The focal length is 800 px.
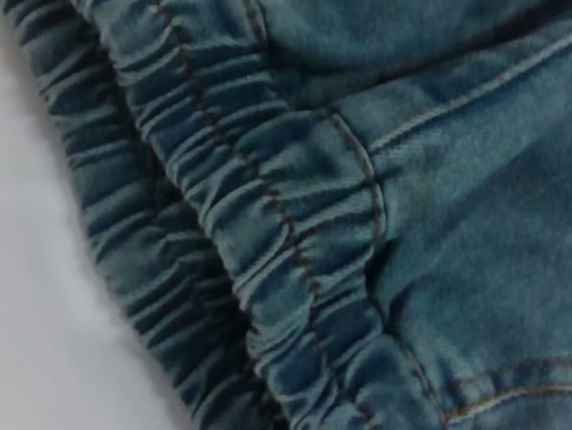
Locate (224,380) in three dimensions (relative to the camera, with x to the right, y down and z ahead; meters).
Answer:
(-0.016, 0.042, 0.205)

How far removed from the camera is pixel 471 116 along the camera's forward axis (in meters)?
0.227

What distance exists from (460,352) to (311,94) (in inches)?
3.28

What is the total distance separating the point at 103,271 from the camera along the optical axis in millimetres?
200

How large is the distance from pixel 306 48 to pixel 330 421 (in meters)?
0.098

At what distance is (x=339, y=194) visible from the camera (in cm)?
20.7

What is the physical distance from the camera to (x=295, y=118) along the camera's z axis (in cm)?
21.1

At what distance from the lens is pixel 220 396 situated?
0.204 meters

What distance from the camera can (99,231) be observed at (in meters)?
0.201

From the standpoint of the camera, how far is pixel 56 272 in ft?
0.651

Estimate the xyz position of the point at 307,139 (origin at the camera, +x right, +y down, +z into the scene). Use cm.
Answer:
(0.6, -2.0, 20.9)

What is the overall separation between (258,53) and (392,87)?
0.040 m

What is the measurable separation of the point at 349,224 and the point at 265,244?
0.024 meters

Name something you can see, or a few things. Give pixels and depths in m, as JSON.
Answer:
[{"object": "crinkled waist", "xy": [248, 213], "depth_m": 0.199}]

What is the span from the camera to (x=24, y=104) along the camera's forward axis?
20.2 centimetres
